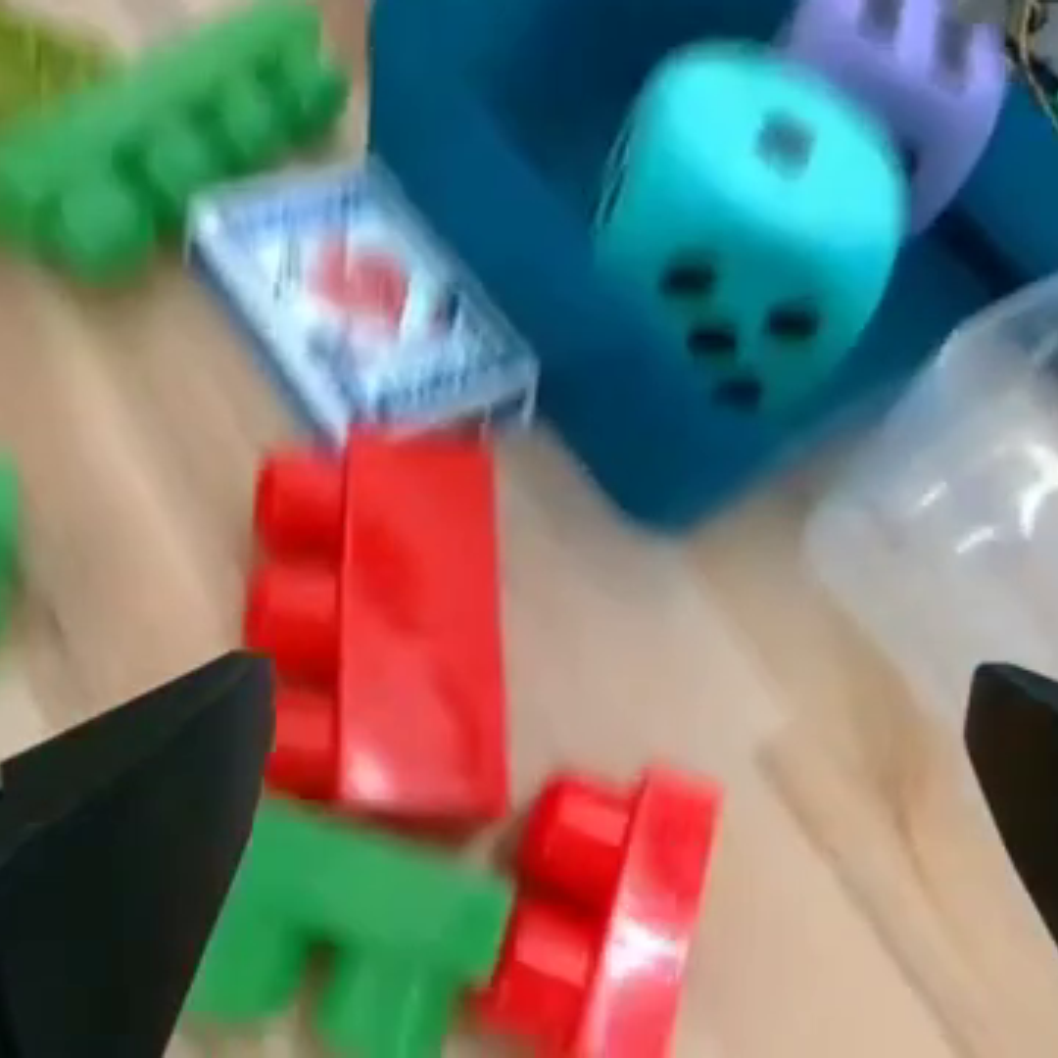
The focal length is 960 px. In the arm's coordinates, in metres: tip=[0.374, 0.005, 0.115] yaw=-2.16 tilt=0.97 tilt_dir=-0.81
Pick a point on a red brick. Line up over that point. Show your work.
Red brick: at (392, 630)
Going straight down, the gripper lands at: (438, 884)
Gap right in the picture ≈ -0.014 m
Gap up in the picture ≈ 0.053 m
Picture right, in the arm's axes = (cos(yaw), sin(yaw)) = (cos(-2.16), sin(-2.16)) = (-0.556, -0.831)
Picture up, in the arm's axes = (-sin(yaw), cos(yaw)) = (0.831, -0.556)
Move = gap right × picture right + gap up × picture up = -0.014 × (-0.556, -0.831) + 0.053 × (0.831, -0.556) = (0.052, -0.018) m
Target = tip + move = (0.374, 0.005) + (0.052, -0.018) = (0.426, -0.013) m
Distance to move = √(0.052² + (-0.018)²) = 0.055 m
Lined up already (within 0.02 m)? 0.055 ≥ 0.02, so no
